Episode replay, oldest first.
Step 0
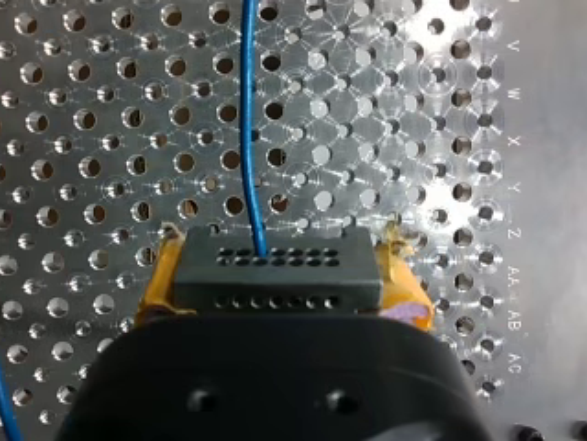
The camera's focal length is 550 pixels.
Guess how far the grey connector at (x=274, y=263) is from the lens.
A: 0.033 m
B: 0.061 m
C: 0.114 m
C
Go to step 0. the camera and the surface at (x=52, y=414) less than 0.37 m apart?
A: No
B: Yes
B
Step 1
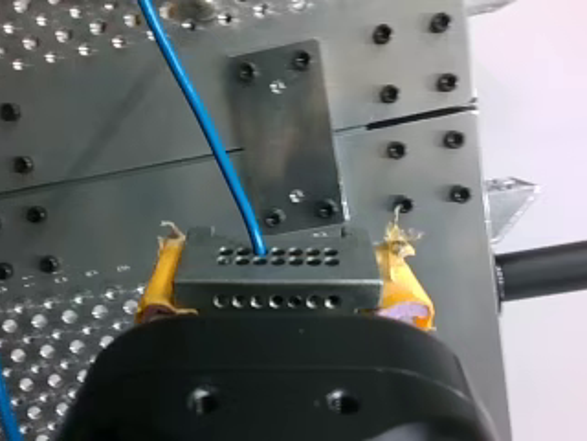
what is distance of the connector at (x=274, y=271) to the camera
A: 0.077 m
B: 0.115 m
B
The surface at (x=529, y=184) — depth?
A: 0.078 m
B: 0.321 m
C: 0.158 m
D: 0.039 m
B
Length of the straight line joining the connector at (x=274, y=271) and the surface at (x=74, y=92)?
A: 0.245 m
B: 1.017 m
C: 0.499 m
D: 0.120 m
A
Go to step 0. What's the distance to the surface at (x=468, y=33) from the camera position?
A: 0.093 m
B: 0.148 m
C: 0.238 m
C
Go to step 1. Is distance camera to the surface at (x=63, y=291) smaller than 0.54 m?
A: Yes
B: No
A
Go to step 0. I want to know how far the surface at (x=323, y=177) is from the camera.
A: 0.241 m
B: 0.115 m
A
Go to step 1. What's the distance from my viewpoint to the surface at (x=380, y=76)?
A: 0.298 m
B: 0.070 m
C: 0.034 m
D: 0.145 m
A
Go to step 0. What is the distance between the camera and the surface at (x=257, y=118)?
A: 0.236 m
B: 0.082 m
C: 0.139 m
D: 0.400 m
A
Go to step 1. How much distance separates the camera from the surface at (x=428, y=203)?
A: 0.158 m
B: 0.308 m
B
